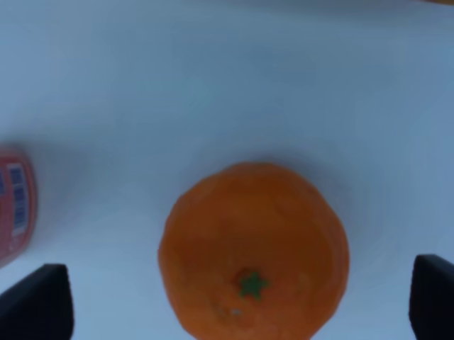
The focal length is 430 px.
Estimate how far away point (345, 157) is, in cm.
19.2
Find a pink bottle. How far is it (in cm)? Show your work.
Pixel: (18, 188)
Endpoints: (18, 152), (18, 255)
Span in the image = 255 - 152 = 103 px
Real span: about 4.5 cm
Distance from the camera = focal length * real span / span in the image = 430 * 4.5 / 103 = 18.8 cm
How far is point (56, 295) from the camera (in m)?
0.111
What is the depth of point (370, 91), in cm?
19.0
